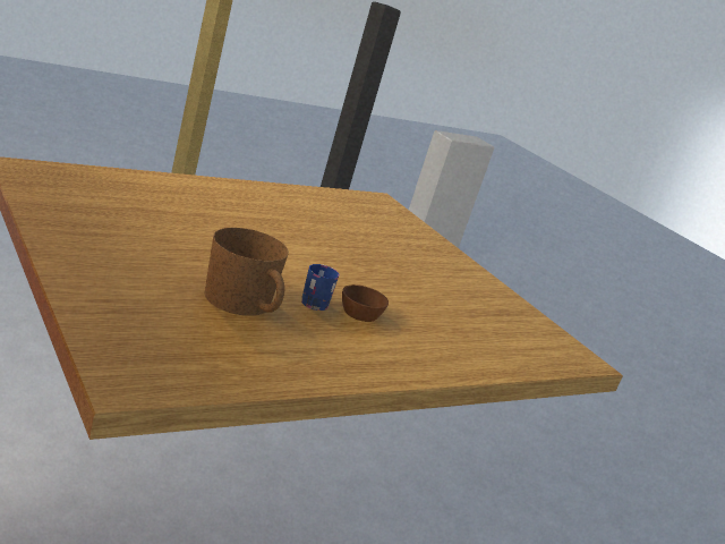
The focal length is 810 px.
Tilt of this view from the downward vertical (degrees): 68
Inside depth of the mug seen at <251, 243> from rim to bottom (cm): 7.5
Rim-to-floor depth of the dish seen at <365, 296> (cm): 2.1
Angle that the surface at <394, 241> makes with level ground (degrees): 0
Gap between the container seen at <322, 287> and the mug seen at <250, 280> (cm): 4.3
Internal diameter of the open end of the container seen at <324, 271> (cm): 3.9
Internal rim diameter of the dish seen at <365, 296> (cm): 6.0
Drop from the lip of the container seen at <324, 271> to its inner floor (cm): 4.6
